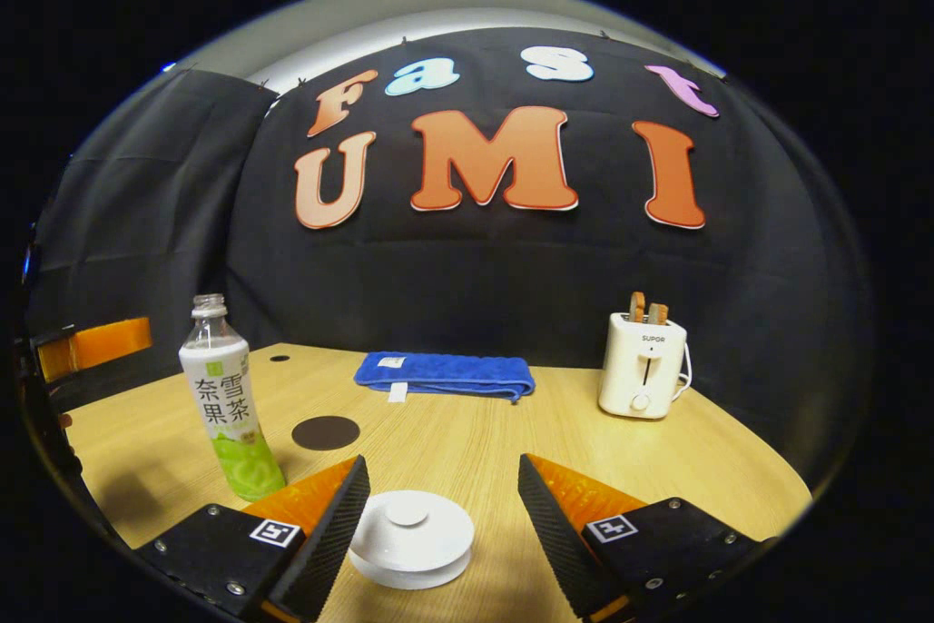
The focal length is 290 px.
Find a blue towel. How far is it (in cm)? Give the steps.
Location: (437, 373)
Edge pixels: (356, 372), (533, 381)
Size in the image = √((533 - 356)² + (381 - 372)²) = 177 px
Real size ≈ 37.2 cm
Distance = focal length × real size / size in the image = 290 × 37.2 / 177 = 60.9 cm
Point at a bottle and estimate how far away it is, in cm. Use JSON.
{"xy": [215, 351], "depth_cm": 17.1}
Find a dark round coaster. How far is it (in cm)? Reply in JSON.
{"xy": [329, 432], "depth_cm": 38.1}
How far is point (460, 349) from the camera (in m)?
0.731
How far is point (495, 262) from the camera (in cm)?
64.7
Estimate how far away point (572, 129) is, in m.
0.477
